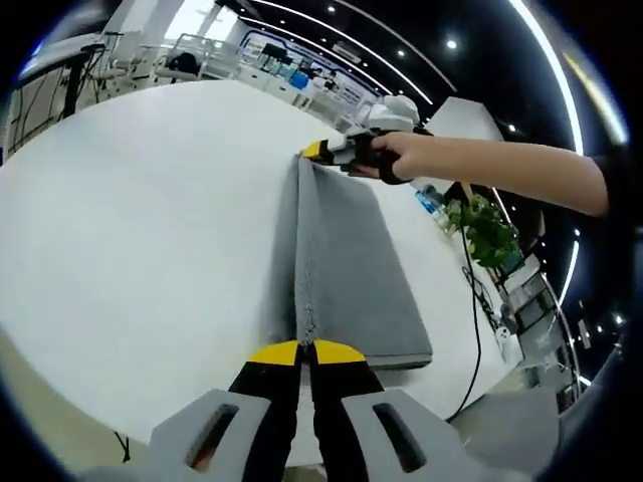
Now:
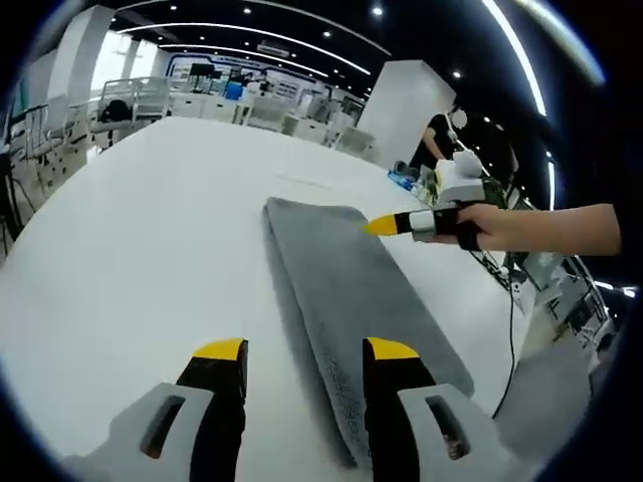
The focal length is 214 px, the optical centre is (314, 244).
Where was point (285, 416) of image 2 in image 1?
[240, 274]
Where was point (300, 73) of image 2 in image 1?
[367, 84]
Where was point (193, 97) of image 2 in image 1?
[259, 74]
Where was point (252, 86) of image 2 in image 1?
[318, 81]
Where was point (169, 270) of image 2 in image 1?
[206, 160]
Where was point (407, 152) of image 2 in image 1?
[444, 187]
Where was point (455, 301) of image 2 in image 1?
[437, 300]
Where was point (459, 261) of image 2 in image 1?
[455, 280]
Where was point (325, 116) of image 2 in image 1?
hidden
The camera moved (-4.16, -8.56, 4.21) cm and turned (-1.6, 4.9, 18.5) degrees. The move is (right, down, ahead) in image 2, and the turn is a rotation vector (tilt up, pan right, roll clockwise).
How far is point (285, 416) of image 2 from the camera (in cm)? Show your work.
In image 1: (240, 274)
Lens distortion: too large to triangulate
Depth by eye: about 11.6 cm
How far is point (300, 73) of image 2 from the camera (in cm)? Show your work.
In image 1: (367, 84)
Lens distortion: too large to triangulate
Depth by eye: about 446.4 cm
